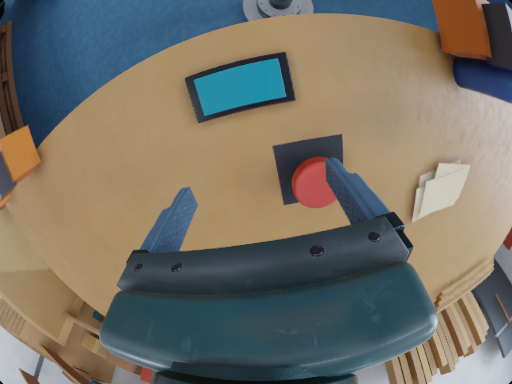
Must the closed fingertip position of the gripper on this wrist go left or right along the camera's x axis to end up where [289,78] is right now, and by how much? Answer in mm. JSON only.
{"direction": "right", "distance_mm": 43}

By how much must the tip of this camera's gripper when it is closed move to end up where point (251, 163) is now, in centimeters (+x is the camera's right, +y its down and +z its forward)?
(-0.8, -3.7, 13.9)

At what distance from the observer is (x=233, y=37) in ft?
0.634

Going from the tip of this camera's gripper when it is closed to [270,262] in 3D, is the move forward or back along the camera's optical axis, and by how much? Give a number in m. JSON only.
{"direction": "back", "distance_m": 0.095}

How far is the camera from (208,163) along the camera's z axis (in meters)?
0.291

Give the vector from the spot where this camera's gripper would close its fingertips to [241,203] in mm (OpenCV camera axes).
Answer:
(-26, 27, 178)

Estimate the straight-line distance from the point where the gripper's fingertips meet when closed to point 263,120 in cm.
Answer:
14.0

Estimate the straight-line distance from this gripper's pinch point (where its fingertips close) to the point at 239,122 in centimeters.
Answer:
14.1

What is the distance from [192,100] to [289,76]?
5.28 inches

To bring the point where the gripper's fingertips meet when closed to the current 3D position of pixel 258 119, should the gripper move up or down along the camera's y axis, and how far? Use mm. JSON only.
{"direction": "up", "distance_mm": 95}

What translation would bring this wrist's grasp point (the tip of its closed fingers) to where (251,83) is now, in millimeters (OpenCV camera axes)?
(-7, -134, 69)

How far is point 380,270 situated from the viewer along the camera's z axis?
44 mm

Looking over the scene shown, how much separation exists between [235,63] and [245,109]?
0.065 metres

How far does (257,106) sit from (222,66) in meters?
0.073

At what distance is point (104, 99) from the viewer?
0.225 m

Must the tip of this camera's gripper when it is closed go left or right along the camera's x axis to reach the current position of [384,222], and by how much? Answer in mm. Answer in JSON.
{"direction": "right", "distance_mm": 46}

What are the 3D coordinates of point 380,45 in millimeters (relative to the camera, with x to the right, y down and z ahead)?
(185, -218, 182)

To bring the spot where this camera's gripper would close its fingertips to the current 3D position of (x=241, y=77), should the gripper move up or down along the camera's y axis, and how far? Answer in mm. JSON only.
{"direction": "up", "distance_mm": 141}

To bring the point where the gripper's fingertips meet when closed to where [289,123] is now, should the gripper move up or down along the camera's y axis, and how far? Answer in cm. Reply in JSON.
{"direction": "up", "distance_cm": 9.0}

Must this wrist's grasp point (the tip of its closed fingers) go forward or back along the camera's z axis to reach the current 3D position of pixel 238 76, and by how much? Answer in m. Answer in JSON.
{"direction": "forward", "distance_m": 0.064}
